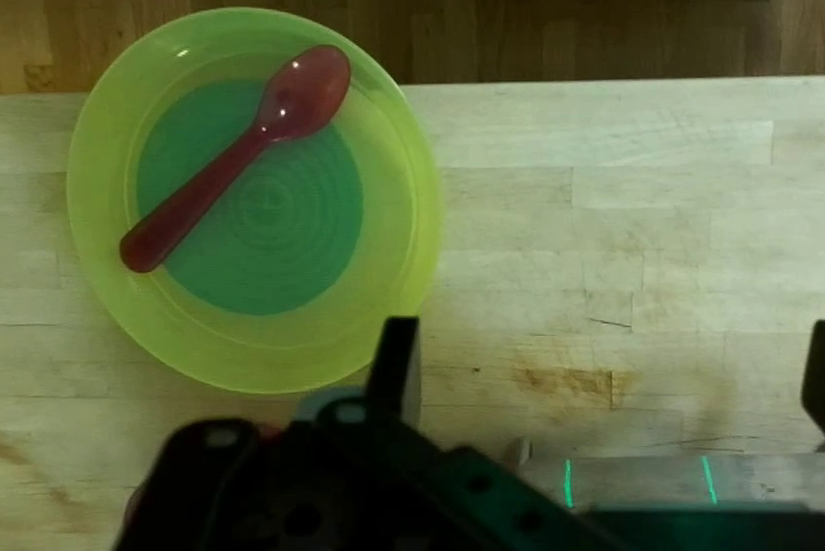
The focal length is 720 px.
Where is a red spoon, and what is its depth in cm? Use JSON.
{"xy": [233, 164], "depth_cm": 35.7}
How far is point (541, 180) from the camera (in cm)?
38.0
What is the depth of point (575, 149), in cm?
37.4
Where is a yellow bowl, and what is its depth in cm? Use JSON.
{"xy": [396, 205], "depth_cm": 35.9}
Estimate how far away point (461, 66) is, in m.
1.260
